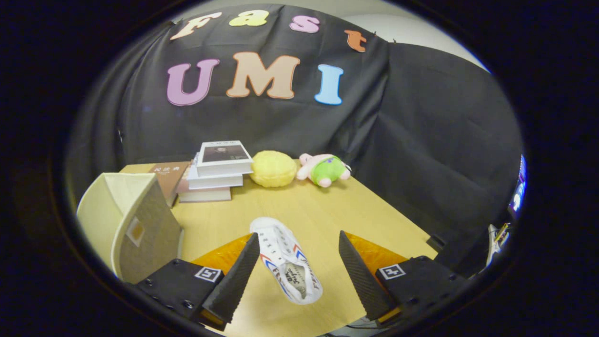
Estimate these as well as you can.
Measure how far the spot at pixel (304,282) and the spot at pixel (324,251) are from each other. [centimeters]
12.7 cm

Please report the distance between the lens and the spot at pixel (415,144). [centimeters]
70.4 cm

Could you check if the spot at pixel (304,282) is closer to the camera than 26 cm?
Yep

